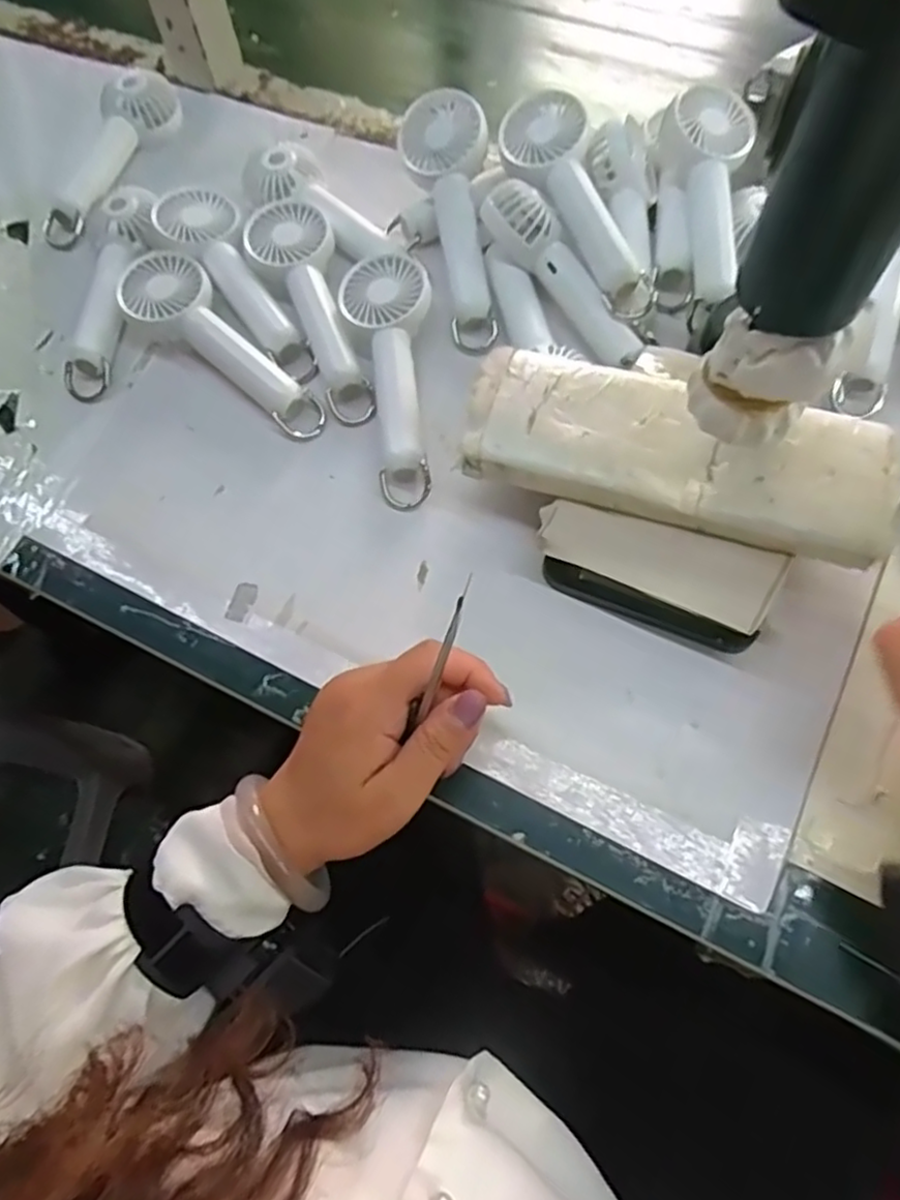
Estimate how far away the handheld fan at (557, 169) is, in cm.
43.9
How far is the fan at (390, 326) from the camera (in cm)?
43.2
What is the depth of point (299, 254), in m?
0.44
